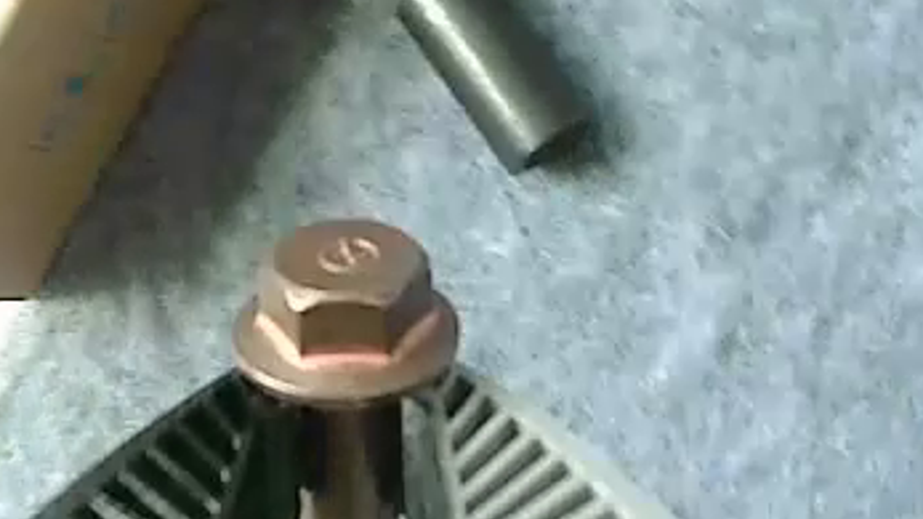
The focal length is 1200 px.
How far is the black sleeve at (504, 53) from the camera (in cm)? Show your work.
Physical size ≈ 1.8 cm
Endpoints: (450, 92), (537, 30)
Size in pixels = √((537 − 450)² + (92 − 30)²) = 107 px
Depth = focal length × physical size / size in pixels = 1200 × 1.8 / 107 = 20.2 cm
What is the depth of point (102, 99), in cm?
21.9
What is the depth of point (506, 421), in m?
0.111
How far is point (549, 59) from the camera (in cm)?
20.2
